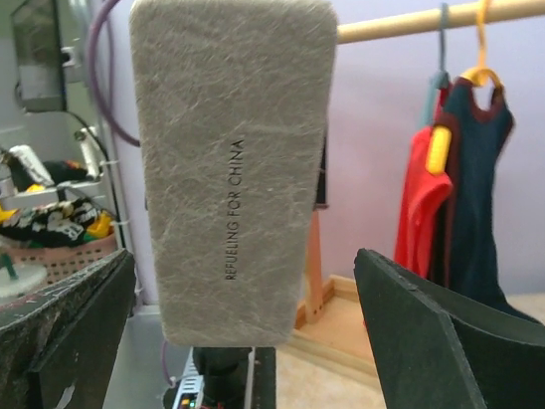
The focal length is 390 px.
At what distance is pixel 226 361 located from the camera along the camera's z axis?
23.86 inches

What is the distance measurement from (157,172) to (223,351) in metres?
0.509

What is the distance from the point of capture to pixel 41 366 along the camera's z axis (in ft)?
0.264

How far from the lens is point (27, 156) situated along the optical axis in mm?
1131

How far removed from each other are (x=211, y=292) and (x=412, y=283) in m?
0.094

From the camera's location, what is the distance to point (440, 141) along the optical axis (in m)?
0.407

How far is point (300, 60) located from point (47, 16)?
832 mm

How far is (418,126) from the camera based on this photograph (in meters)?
0.810

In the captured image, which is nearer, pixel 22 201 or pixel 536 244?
pixel 22 201

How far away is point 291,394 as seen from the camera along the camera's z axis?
0.646m

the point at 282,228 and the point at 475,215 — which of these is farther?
the point at 475,215

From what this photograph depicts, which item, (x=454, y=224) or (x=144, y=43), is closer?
(x=144, y=43)

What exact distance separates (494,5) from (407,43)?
0.286m

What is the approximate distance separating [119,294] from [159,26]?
88mm

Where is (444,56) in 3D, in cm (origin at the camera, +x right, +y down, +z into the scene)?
(23.2, -20.1, 53.3)

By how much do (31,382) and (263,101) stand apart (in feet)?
0.335

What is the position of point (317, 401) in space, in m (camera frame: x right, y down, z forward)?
(0.073, 0.318, 0.629)

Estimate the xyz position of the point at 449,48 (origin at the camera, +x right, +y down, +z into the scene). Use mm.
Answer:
(340, -301, 757)

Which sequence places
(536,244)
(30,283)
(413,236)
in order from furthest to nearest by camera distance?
1. (536,244)
2. (30,283)
3. (413,236)

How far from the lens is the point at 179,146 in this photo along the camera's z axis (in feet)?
0.456

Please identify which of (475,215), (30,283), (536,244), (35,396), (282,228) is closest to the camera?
(35,396)

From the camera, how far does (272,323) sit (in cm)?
18.7

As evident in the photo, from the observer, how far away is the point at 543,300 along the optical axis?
84.2 cm
